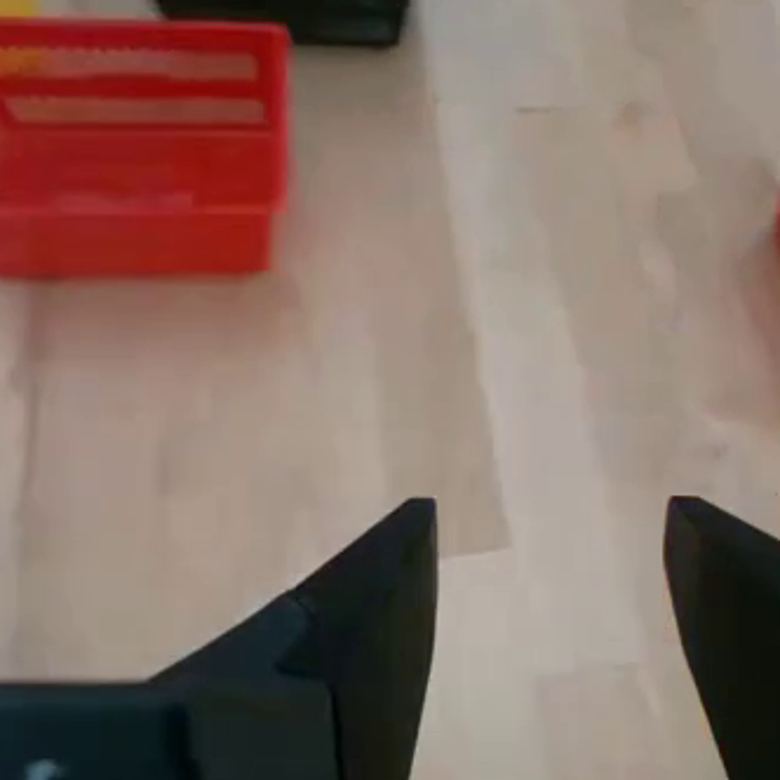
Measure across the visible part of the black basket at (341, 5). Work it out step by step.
Actual span ~ 12.8 cm
Edge pixels: (160, 8), (407, 8)
Apparent span = 407 - 160 = 247 px
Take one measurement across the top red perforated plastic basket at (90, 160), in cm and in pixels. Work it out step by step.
Actual span ~ 11.5 cm
Edge pixels: (84, 22), (84, 276)
Apparent span = 276 - 22 = 254 px
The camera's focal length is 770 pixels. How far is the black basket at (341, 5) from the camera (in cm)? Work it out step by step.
Depth = focal length * actual span / apparent span = 770 * 12.8 / 247 = 39.9 cm
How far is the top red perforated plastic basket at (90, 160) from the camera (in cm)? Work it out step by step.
Depth = focal length * actual span / apparent span = 770 * 11.5 / 254 = 34.9 cm
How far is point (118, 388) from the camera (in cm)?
32.2
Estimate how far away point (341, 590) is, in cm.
7.4
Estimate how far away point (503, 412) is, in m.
0.339
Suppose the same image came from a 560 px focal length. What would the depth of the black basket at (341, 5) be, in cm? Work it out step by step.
Depth = focal length * actual span / apparent span = 560 * 12.8 / 247 = 29.0 cm
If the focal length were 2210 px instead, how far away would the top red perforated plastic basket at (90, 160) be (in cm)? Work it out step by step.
Depth = focal length * actual span / apparent span = 2210 * 11.5 / 254 = 100.1 cm
